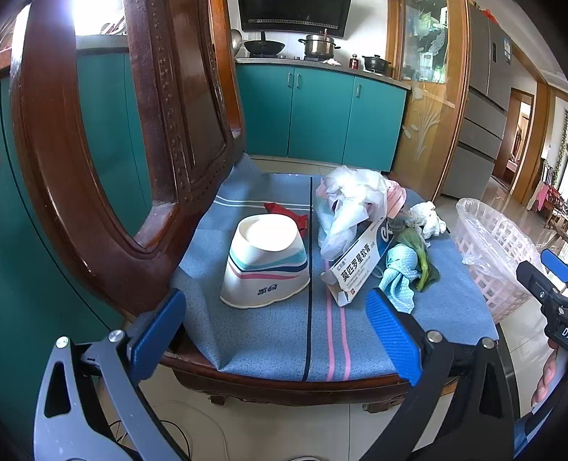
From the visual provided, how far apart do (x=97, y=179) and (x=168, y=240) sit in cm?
8.5

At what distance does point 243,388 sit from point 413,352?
192 mm

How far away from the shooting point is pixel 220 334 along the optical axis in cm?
18.0

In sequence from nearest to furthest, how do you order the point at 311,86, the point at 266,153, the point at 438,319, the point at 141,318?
the point at 141,318 → the point at 438,319 → the point at 311,86 → the point at 266,153

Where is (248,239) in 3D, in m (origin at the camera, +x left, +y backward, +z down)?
(0.028, -0.172, 0.007)

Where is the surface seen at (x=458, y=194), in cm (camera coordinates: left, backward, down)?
(-155.1, -149.0, -30.9)

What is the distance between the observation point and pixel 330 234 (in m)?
0.231

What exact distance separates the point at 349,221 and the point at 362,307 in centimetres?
9.3

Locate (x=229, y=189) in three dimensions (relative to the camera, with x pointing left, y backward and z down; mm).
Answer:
(100, -392, -75)

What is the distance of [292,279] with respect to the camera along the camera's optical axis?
0.213 meters

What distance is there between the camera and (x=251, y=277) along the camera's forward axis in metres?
0.186

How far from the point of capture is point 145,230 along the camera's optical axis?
6.06 inches

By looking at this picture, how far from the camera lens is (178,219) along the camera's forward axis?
0.594 ft

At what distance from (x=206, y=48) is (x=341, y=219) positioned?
0.293 meters

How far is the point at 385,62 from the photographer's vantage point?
1.334 meters

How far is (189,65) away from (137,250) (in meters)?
0.212

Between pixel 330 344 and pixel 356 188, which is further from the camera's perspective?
pixel 356 188

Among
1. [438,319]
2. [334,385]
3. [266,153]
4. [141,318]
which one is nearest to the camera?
[141,318]

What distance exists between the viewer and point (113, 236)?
102mm

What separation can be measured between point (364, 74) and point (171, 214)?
63.20 inches

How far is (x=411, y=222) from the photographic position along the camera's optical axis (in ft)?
1.058

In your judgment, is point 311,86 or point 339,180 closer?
point 339,180
